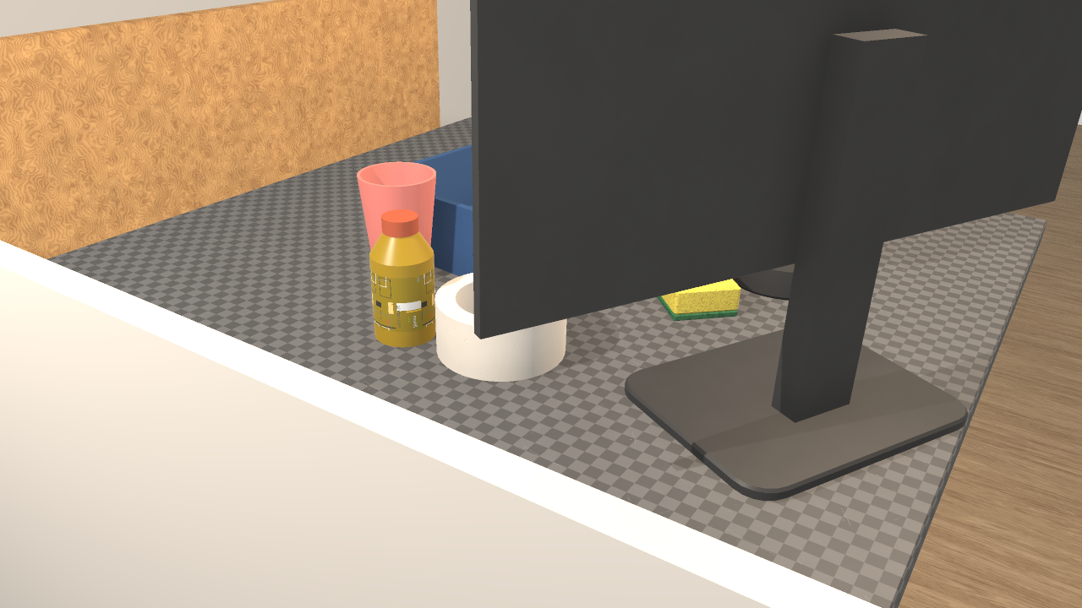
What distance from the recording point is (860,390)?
0.685 meters

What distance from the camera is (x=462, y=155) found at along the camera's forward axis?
1015 mm

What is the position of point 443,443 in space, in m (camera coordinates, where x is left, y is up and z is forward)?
(0.039, -0.056, 0.356)

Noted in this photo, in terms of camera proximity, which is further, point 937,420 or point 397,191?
point 397,191

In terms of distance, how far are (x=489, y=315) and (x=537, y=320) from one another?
0.033m

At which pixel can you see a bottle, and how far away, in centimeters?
(402, 282), 72.2 centimeters

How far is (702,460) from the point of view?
610mm

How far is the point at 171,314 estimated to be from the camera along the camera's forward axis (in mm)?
450

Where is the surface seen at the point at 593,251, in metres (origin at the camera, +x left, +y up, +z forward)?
(-0.031, 0.031, 0.520)

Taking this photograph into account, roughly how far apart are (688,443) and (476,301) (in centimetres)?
21.1

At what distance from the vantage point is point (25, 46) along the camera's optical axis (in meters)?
0.929

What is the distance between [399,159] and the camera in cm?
121.7

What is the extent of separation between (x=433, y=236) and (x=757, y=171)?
1.332 ft

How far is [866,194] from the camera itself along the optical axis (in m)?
0.580

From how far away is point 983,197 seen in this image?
27.19 inches

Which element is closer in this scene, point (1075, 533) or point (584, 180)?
point (584, 180)

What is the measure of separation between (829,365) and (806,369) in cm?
2.3

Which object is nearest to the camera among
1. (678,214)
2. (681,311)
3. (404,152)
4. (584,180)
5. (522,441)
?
(584,180)
